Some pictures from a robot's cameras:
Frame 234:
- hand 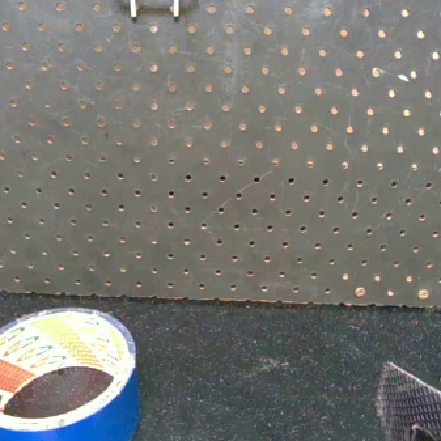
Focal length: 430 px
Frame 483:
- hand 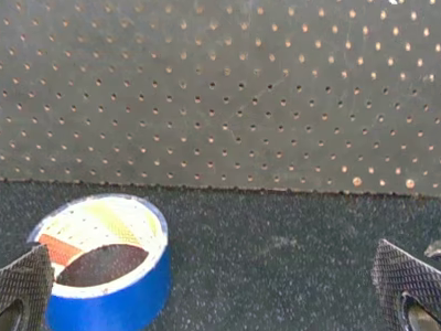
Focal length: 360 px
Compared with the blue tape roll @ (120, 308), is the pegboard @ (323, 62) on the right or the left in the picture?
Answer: right
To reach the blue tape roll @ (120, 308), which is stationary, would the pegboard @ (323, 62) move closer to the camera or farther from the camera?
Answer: closer
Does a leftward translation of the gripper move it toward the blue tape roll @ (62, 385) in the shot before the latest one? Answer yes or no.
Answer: yes
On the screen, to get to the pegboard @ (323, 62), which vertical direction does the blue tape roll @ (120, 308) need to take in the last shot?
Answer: up
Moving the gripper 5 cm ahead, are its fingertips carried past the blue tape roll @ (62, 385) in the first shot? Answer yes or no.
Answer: no
